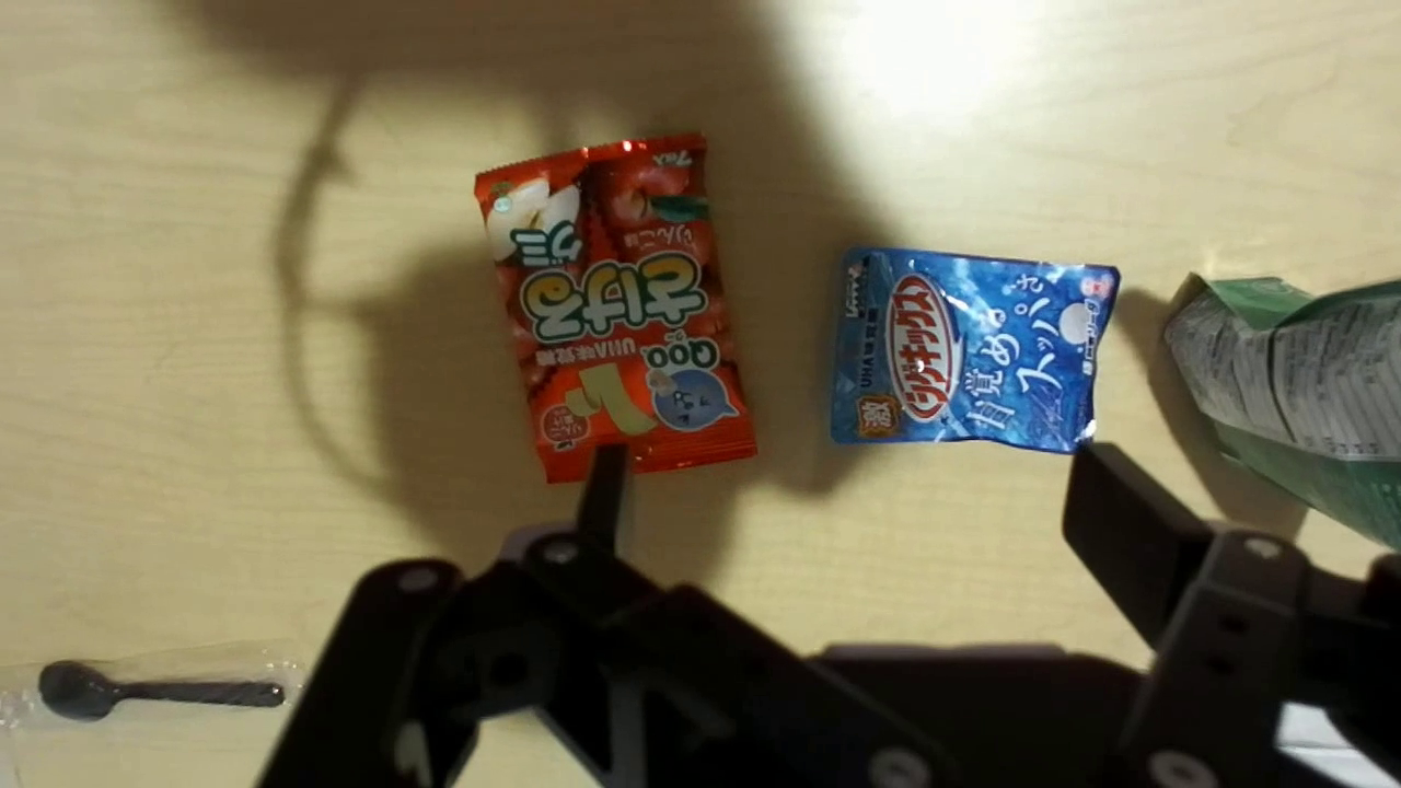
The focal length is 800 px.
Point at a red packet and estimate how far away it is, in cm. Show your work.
Position in the image: (614, 312)
Endpoints: (585, 148), (641, 472)
Span in the image = sqrt((641 - 585)^2 + (472 - 148)^2) = 329 px
True span ≈ 14.5 cm
Distance from the camera = focal length * true span / span in the image = 800 * 14.5 / 329 = 35.3 cm
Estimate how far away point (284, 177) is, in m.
0.357
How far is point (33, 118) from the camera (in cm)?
35.6
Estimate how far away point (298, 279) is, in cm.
36.9
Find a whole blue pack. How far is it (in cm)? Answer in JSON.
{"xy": [973, 351], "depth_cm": 35.4}
